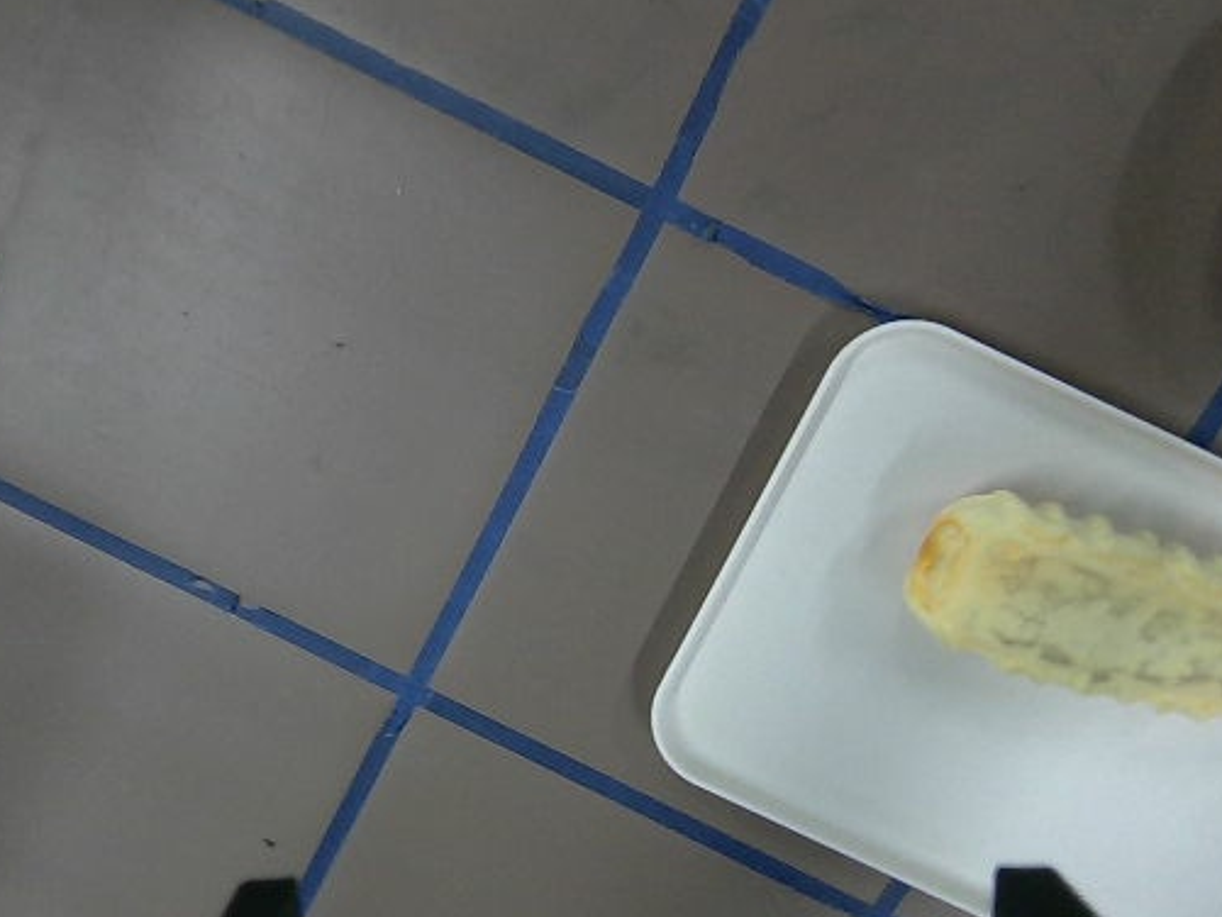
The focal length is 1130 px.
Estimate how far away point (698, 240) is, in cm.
45.1
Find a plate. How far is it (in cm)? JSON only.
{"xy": [808, 701], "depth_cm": 49.1}
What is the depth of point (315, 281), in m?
0.470
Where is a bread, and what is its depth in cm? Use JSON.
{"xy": [1091, 608], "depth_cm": 42.8}
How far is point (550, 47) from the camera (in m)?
0.439
